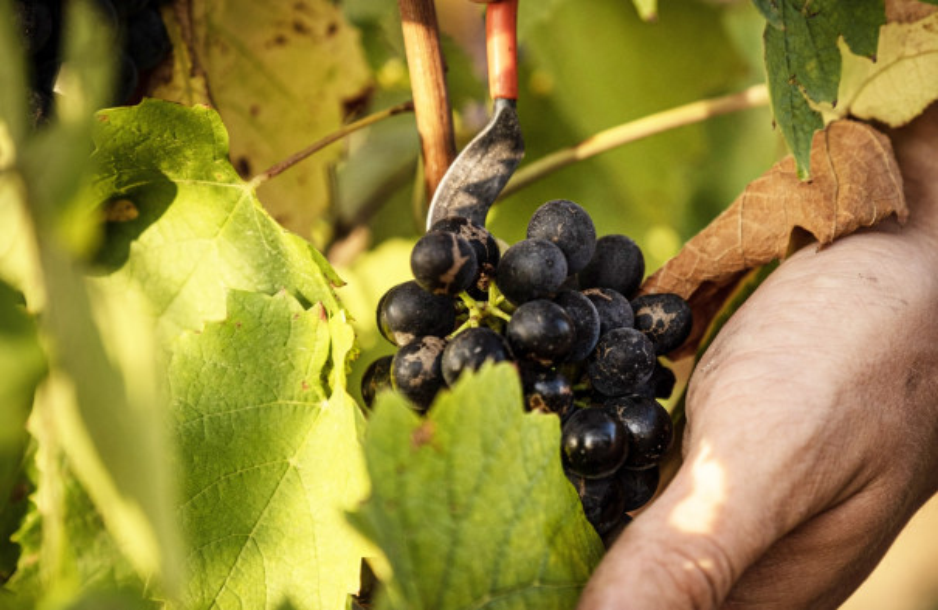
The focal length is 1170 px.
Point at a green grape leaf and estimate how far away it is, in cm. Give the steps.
Location: (193, 218)
Edges: (100, 115), (329, 311)
Apparent span = √((329 - 100)² + (311 - 115)²) = 301 px
Physical span ≈ 6.1 cm
Distance = focal length · physical span / apparent span = 1170 · 6.1 / 301 = 23.7 cm
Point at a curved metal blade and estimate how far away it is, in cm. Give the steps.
Location: (481, 168)
Edges: (428, 228), (517, 110)
Apparent span = √((517 - 428)² + (228 - 110)²) = 148 px
Physical span ≈ 2.9 cm
Distance = focal length · physical span / apparent span = 1170 · 2.9 / 148 = 22.9 cm
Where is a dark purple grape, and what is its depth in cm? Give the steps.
Location: (414, 314)
Edges: (377, 312), (455, 314)
Apparent span = √((455 - 377)² + (314 - 312)²) = 78 px
Physical span ≈ 1.4 cm
Distance = focal length · physical span / apparent span = 1170 · 1.4 / 78 = 21.0 cm
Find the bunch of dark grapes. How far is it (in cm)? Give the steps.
Location: (548, 342)
Edges: (414, 246), (672, 435)
Apparent span = √((672 - 414)² + (435 - 246)²) = 320 px
Physical span ≈ 5.9 cm
Distance = focal length · physical span / apparent span = 1170 · 5.9 / 320 = 21.6 cm
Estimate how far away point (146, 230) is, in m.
0.237
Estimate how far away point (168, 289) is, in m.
0.235
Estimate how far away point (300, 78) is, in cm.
29.4
